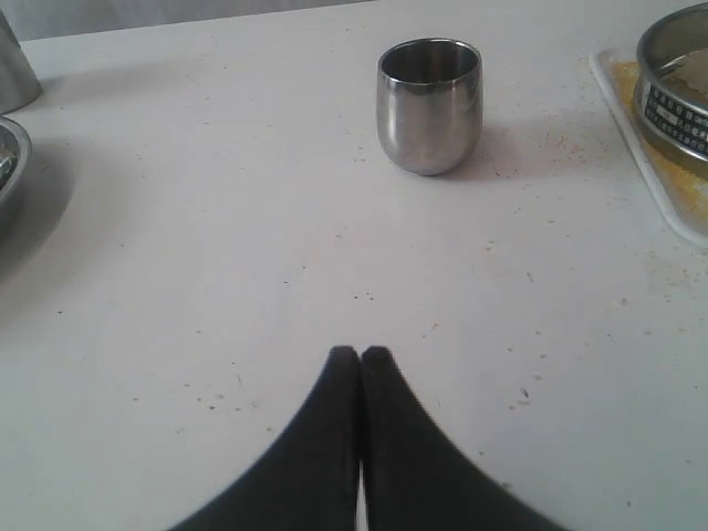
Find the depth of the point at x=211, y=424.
253 mm
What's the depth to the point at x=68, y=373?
283 mm
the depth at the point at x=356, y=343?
281 mm
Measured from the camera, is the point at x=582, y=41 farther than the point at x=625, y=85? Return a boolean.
True
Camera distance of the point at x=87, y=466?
243 mm
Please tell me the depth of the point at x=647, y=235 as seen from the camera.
322 mm
